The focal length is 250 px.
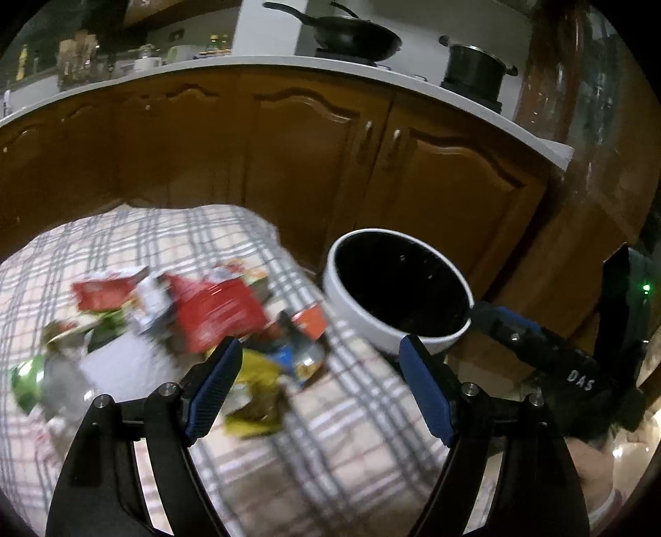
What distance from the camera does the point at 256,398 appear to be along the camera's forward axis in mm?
149

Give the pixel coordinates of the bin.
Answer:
(359, 305)

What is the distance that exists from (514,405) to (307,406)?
0.156 meters

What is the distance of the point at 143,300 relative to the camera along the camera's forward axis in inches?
5.83

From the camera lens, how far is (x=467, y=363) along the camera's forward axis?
0.812 m

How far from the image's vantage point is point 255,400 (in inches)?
5.85

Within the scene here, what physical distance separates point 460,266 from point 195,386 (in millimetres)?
740

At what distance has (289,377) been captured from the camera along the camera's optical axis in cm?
20.4

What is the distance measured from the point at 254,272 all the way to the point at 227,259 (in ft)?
0.206

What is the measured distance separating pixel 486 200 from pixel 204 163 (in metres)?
0.910

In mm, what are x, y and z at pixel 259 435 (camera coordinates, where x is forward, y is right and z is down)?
(158, -44, 121)

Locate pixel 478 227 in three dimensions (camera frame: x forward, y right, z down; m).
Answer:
(0.576, 0.425, -0.116)

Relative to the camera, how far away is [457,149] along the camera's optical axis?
0.495m

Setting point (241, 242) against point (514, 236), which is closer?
point (241, 242)

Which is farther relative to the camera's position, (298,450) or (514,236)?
(514,236)

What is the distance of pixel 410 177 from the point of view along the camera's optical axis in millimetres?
586

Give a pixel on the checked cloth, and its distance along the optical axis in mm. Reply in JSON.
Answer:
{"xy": [351, 445], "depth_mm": 160}

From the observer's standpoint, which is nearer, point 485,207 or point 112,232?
point 112,232

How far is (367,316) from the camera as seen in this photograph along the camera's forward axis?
244 mm

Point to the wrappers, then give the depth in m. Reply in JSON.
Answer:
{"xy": [218, 318], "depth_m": 0.169}
